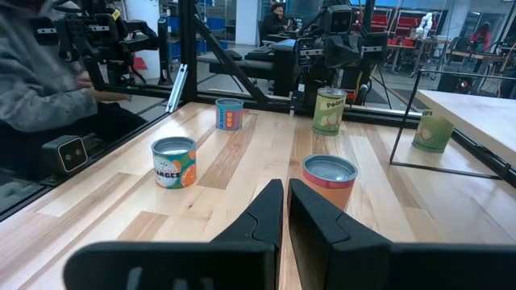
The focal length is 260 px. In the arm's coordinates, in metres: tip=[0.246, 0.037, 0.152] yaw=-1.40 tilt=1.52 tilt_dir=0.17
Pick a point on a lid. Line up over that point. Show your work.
Lid: pixel (328, 167)
Where the gripper would land: below the picture
Error right in the picture ≈ 0.077 m
Error up in the picture ≈ 0.190 m
Picture right, in the arm's axes = (cos(yaw), sin(yaw)) = (cos(-1.40), sin(-1.40)) = (0.170, -0.985)
Picture up, in the arm's axes = (-sin(yaw), cos(yaw)) = (0.985, 0.170)
Move = error right · picture right + error up · picture up = 0.077 · (0.170, -0.985) + 0.190 · (0.985, 0.170) = (0.200, -0.044) m
Goal = tip + move = (0.246, 0.037) + (0.200, -0.044) = (0.446, -0.007) m
Length of the move = √(0.200² + (-0.044)²) = 0.205 m
Lined up before the move (within 0.02 m)? 0.205 ≥ 0.02, so no
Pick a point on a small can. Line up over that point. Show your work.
Small can: pixel (167, 148)
Where the gripper would land: below the picture
Error right in the picture ≈ -0.147 m
Error up in the picture ≈ 0.270 m
Picture right, in the arm's axes = (cos(yaw), sin(yaw)) = (cos(-1.40), sin(-1.40)) = (0.170, -0.985)
Picture up, in the arm's axes = (-sin(yaw), cos(yaw)) = (0.985, 0.170)
Move = error right · picture right + error up · picture up = -0.147 · (0.170, -0.985) + 0.270 · (0.985, 0.170) = (0.241, 0.191) m
Goal = tip + move = (0.246, 0.037) + (0.241, 0.191) = (0.487, 0.228) m
Length of the move = √(0.241² + 0.191²) = 0.308 m
Lined up before the move (within 0.02 m)? 0.308 ≥ 0.02, so no
